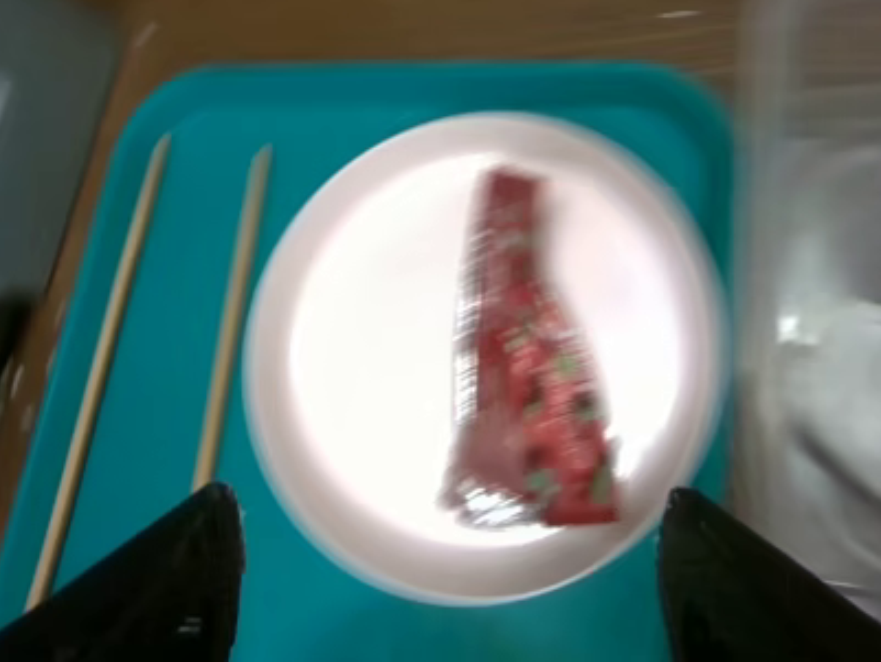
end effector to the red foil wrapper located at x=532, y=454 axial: 13.5 centimetres.
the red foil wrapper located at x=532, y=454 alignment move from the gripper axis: Right by 3.1 centimetres and down by 9.9 centimetres.
